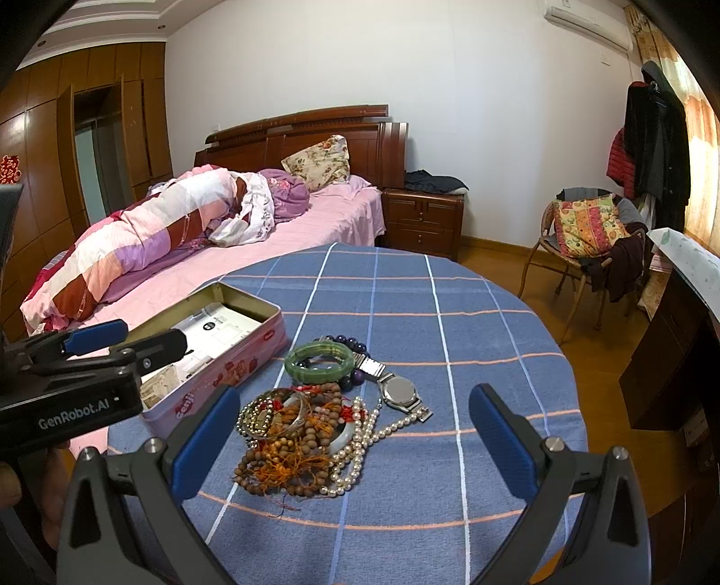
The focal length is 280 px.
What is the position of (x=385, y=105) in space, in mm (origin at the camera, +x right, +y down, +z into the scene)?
(242, -1429, 1555)

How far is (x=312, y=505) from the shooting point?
0.17 metres

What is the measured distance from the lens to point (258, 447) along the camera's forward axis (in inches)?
7.70

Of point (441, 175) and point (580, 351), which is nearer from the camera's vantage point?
point (580, 351)

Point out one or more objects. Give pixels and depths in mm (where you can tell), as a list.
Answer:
- green jade bangle (321, 359)
- silver watch (398, 390): 257 mm
- pearl necklace (360, 450)

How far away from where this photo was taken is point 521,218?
1752mm

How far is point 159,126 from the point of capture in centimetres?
206.7

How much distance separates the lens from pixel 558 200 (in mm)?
1126

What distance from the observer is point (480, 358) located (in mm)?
289

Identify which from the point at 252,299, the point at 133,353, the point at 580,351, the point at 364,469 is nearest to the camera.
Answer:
the point at 133,353

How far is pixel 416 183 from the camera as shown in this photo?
5.511 feet

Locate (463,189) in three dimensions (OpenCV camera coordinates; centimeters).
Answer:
(74.8, -78.7, 161.6)

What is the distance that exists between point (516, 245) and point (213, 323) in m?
2.21

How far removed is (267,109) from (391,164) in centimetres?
126.4

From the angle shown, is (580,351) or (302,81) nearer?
(580,351)

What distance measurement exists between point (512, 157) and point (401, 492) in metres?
2.15

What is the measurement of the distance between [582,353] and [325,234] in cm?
136.7

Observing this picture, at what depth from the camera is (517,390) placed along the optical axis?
24.1 cm
